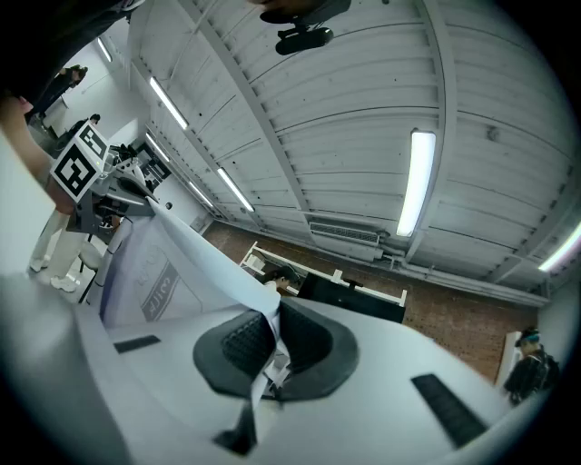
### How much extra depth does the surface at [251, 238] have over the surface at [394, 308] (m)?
3.34

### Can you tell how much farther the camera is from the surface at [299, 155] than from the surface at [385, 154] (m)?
0.61

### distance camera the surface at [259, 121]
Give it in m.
1.38

